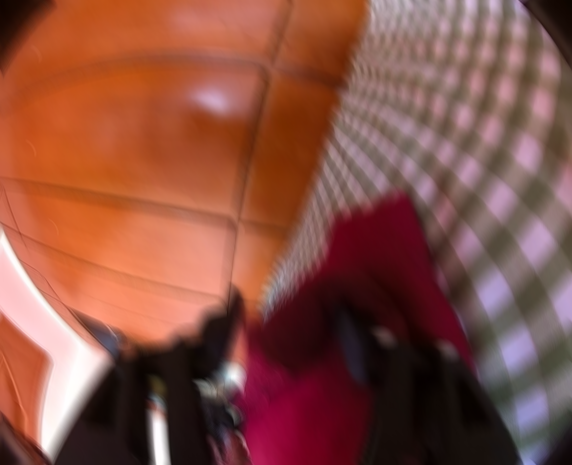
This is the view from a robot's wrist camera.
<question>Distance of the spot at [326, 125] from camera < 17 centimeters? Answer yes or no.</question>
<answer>No.</answer>
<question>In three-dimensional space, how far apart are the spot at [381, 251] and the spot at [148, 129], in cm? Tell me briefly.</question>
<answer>~50.4 centimeters</answer>
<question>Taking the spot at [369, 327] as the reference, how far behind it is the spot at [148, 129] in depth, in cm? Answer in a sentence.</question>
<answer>The spot at [148, 129] is farther by 29.7 centimeters.</answer>
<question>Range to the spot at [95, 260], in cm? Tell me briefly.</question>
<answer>Somewhere near 65.4 centimeters.</answer>
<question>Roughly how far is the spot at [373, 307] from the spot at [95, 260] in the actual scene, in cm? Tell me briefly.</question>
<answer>Straight line: 100.2 centimeters.</answer>
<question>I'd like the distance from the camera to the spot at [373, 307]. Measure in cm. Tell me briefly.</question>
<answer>Maybe 9.6 centimeters.</answer>
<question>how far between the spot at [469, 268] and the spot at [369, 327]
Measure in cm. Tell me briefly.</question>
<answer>Somewhere around 5.9 centimeters.</answer>
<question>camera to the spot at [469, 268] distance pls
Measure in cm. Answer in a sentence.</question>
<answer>It's 7.9 centimeters away.</answer>
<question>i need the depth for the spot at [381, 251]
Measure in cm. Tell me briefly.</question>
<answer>Maybe 13.5 centimeters.</answer>
